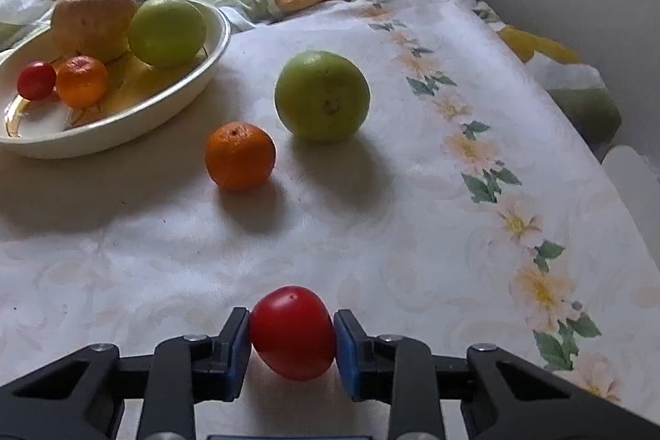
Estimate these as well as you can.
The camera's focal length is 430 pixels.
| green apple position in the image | (321, 96) |
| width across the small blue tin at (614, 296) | No small blue tin in view |
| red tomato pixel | (293, 340) |
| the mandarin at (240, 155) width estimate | 3.6 centimetres |
